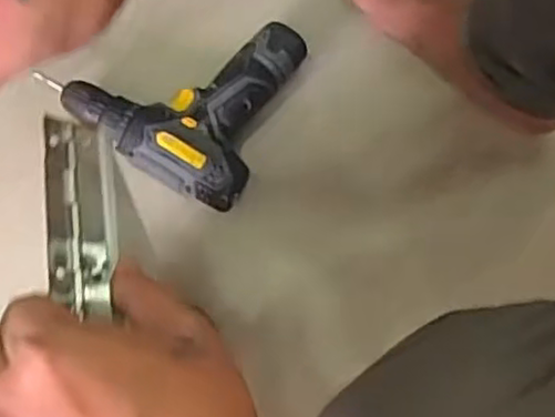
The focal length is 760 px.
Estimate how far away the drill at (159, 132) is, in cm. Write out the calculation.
Endpoints: (34, 73), (298, 71)
True size ≈ 25.5 cm
Size in pixels = √((298 − 34)² + (73 − 71)²) = 264 px
Depth = focal length × true size / size in pixels = 760 × 25.5 / 264 = 73.4 cm
